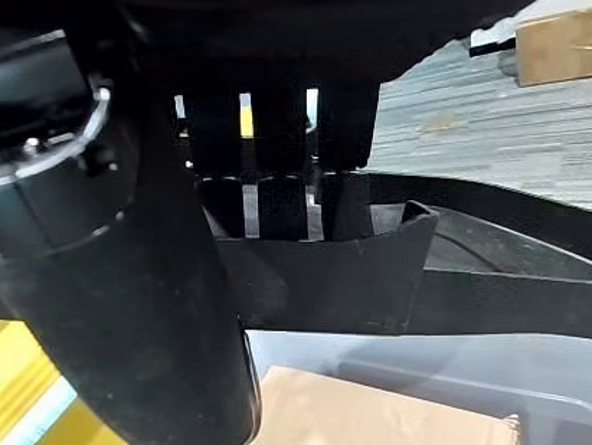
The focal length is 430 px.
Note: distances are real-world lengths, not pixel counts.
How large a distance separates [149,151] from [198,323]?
28 mm

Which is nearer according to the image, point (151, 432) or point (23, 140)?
point (23, 140)

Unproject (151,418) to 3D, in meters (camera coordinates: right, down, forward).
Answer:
(-0.025, 0.034, 0.072)

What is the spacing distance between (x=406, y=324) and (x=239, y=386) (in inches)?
1.84

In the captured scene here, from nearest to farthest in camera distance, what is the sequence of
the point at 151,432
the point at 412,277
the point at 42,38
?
the point at 42,38 < the point at 151,432 < the point at 412,277

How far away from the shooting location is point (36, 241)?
1.89 inches

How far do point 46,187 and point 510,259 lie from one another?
0.17m

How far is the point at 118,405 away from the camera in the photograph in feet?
0.22

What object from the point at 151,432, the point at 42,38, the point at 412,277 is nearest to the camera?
the point at 42,38

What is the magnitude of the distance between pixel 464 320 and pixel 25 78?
10.6cm

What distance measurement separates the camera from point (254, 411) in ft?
0.30

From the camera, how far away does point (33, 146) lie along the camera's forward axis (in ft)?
0.16

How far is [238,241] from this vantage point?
0.08 meters

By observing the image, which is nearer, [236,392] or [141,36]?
[141,36]

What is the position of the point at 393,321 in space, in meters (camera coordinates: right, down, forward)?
(0.022, 0.023, 0.102)

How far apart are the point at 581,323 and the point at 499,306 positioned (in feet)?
0.11

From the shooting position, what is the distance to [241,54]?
5.7cm

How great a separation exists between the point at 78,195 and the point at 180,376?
0.04 meters

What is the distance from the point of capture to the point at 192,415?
75 mm

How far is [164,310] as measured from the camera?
0.201 ft

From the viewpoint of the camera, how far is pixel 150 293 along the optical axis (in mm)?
59

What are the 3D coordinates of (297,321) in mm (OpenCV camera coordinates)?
(0, 22, 95)

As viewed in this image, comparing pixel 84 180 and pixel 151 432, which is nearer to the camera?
pixel 84 180
